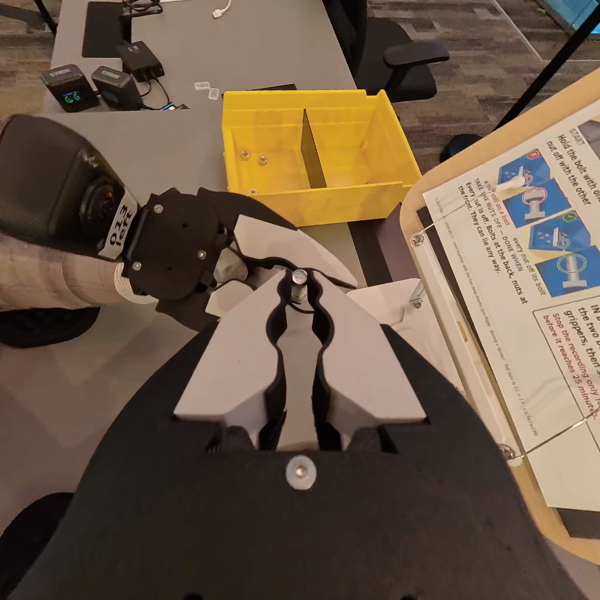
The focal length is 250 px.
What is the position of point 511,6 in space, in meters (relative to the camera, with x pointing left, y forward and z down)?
(-1.995, 2.379, -2.777)

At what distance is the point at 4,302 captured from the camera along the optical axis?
27.1 cm

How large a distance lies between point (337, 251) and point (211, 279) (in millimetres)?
314

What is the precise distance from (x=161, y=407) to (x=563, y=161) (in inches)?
12.58

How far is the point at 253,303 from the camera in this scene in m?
0.105

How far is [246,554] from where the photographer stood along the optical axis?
4.0 centimetres

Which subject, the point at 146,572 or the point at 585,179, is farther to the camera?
the point at 585,179

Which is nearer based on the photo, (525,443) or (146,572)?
(146,572)

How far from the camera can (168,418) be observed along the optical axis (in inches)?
2.48

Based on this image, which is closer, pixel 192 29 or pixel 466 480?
pixel 466 480

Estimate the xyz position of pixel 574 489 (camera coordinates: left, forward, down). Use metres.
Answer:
(-0.195, 0.179, 0.134)

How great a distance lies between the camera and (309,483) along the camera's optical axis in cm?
5.0

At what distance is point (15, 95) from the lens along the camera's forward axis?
1.446 meters

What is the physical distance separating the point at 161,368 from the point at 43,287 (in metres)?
0.273

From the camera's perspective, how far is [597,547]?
0.170 metres

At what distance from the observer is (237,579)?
38mm

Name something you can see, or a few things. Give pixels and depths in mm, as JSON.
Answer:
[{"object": "paper sheet", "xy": [532, 292], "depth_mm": 206}, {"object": "yellow bin", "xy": [311, 207], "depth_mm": 403}]

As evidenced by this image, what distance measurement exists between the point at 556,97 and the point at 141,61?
82.4 centimetres
